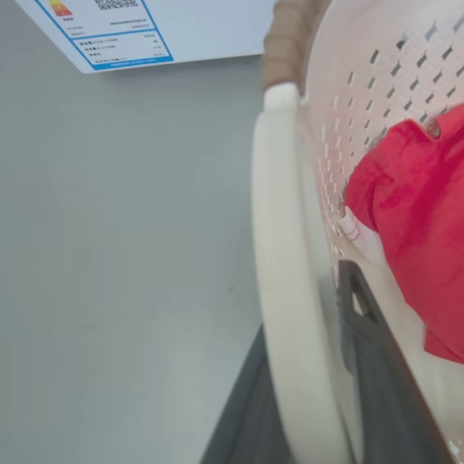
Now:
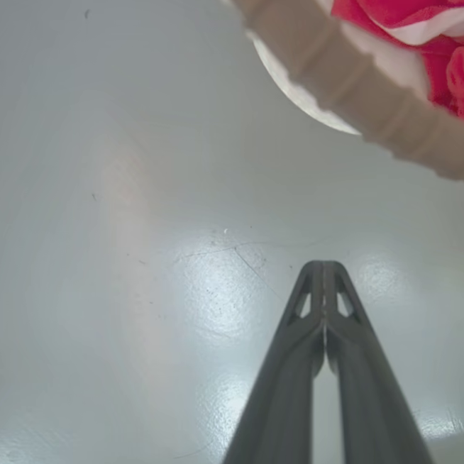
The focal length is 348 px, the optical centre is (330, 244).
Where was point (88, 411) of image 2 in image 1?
out of view
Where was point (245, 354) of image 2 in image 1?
out of view
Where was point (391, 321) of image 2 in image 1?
out of view
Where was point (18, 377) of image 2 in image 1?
out of view
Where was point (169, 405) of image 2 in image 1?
out of view
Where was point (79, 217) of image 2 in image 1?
out of view
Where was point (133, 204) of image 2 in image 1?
out of view
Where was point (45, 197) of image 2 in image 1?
out of view
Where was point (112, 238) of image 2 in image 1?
out of view
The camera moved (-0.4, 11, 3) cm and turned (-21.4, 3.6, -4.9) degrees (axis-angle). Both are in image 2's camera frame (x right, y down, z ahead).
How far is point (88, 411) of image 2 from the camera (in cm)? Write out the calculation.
In image 1: out of view, so can't triangulate
Depth ≈ 24.2 cm
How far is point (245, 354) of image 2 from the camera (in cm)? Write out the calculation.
In image 1: out of view, so can't triangulate
Depth ≈ 25.3 cm
